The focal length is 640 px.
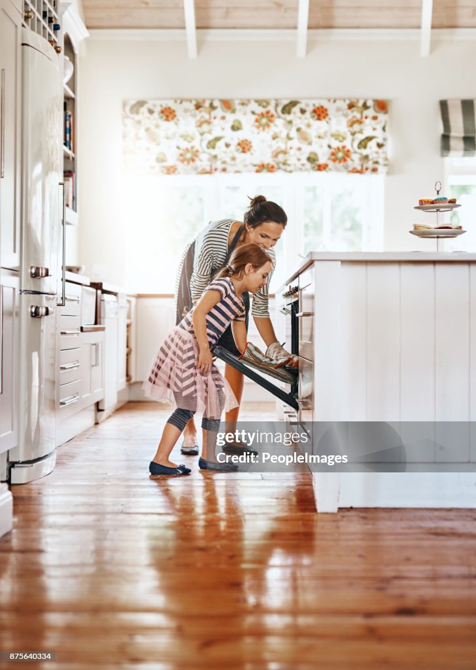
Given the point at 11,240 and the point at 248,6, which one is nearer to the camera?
the point at 11,240

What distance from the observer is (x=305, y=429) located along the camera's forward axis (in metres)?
2.31

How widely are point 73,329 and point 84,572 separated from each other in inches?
69.6

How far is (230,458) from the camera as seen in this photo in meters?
2.69

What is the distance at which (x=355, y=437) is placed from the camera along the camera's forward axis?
198 centimetres

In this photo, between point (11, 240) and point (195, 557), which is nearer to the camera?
point (195, 557)

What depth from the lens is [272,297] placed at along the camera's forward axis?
484 cm

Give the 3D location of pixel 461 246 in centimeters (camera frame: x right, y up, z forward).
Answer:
(181, 72, 514)

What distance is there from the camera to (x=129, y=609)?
123cm

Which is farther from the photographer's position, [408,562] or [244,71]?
[244,71]

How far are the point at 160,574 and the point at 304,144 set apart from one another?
4.15m

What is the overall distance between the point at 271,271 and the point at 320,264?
684 millimetres

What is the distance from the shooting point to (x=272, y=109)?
4988mm

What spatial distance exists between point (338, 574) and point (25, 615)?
66 cm

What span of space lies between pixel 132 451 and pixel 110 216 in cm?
267

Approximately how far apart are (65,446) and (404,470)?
1.70 meters

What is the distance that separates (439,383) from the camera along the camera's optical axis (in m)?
1.98

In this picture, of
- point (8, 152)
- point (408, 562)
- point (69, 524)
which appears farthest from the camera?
point (8, 152)

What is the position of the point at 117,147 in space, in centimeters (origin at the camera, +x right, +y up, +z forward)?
(-96, 149, 506)

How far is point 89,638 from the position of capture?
43.6 inches

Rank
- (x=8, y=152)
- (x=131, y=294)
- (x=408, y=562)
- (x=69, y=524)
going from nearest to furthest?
1. (x=408, y=562)
2. (x=69, y=524)
3. (x=8, y=152)
4. (x=131, y=294)

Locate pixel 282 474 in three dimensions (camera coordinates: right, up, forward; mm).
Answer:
(174, -543, 2471)

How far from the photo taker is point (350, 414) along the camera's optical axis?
1.98 meters
